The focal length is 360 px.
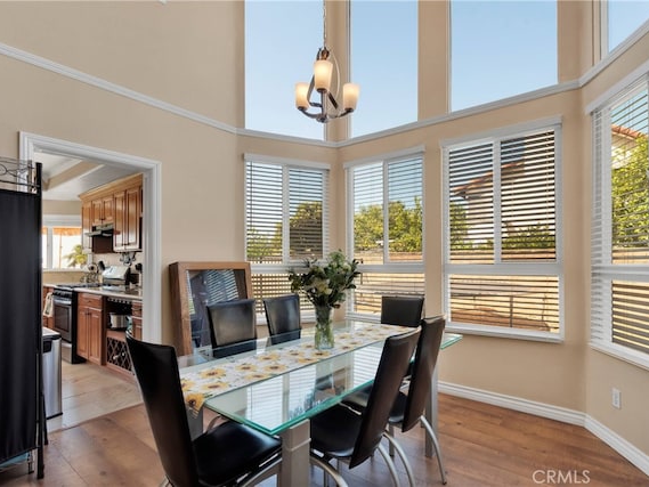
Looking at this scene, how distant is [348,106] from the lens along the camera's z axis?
255 cm

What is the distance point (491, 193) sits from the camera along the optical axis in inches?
134

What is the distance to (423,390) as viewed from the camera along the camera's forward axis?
2.00 metres

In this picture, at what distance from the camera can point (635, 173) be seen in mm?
2423

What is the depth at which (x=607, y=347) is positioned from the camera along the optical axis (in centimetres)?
261

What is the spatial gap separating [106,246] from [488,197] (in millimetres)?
5458

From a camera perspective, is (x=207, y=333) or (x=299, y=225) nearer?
(x=207, y=333)

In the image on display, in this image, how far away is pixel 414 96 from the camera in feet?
13.1

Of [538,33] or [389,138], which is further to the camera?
[389,138]

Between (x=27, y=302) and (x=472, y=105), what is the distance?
3.97m

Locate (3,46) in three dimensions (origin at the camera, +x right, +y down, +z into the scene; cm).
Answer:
(-221, -136, 253)

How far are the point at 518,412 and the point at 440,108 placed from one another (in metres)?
3.04

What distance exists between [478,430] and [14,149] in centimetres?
405

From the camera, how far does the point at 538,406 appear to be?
120 inches

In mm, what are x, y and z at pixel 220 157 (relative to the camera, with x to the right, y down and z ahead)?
(-1133, -939, 3938)

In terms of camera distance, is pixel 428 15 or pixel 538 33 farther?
pixel 428 15

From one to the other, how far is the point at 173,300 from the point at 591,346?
3.64 metres

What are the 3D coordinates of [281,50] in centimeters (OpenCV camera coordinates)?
(-54, -244, 453)

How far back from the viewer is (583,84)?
9.46 ft

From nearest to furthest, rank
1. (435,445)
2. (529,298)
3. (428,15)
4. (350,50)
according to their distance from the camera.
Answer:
(435,445) < (529,298) < (428,15) < (350,50)

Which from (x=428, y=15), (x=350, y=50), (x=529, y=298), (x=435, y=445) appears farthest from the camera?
(x=350, y=50)

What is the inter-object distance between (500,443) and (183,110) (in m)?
4.05

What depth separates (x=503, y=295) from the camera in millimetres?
3317
